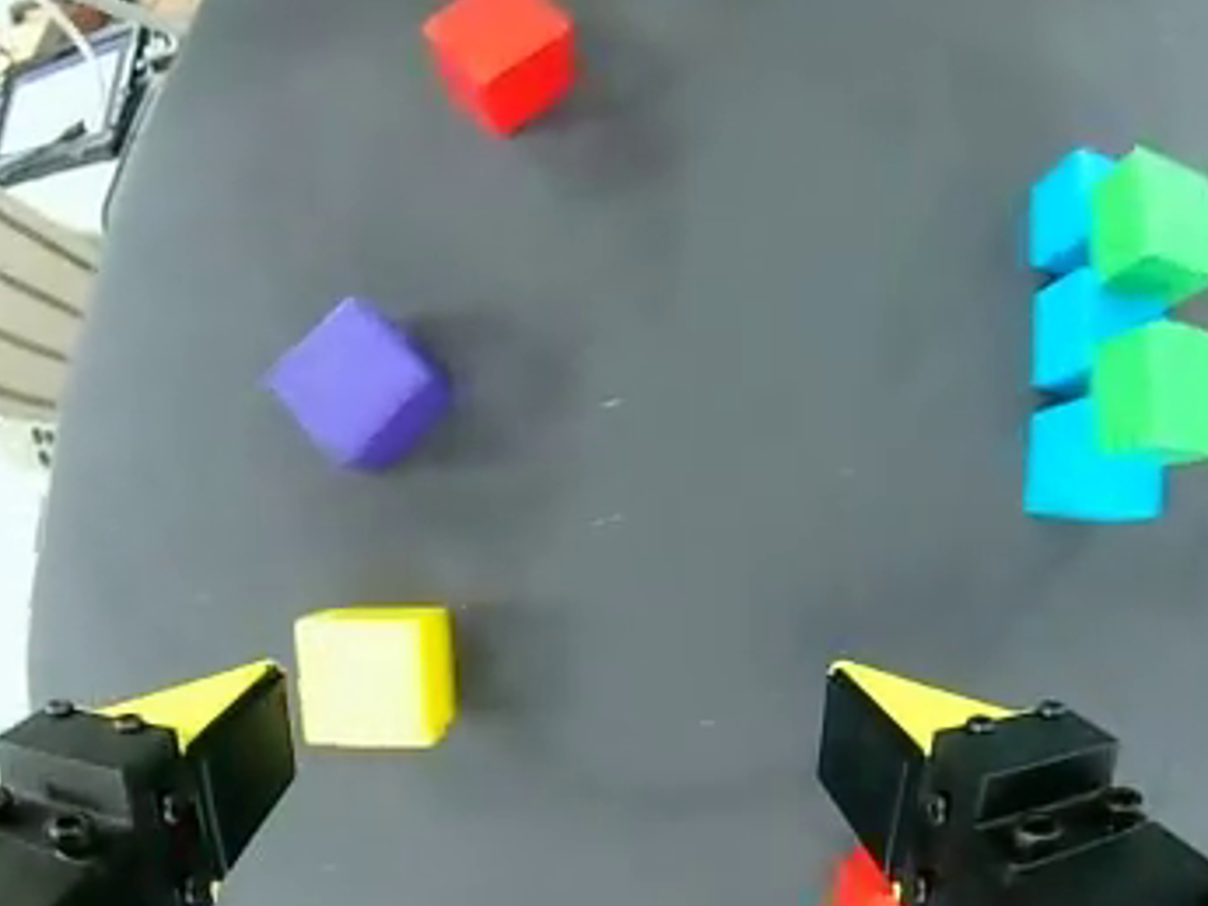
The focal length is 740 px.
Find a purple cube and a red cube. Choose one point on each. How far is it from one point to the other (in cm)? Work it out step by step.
Purple cube: at (362, 390), depth ~ 16.4 cm
Red cube: at (502, 40), depth ~ 17.9 cm
Offset in the image plane ~ 9.9 cm
Depth offset = 17.9 - 16.4 = 1.5 cm
Total distance = sqrt(offset in the image plane**2 + depth offset**2) = sqrt(9.9**2 + 1.5**2) = 10.0 cm
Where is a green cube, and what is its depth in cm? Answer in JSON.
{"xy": [1164, 386], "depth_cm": 13.3}
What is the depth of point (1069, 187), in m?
0.18
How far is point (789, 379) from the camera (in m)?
0.19
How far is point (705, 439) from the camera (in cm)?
19.1
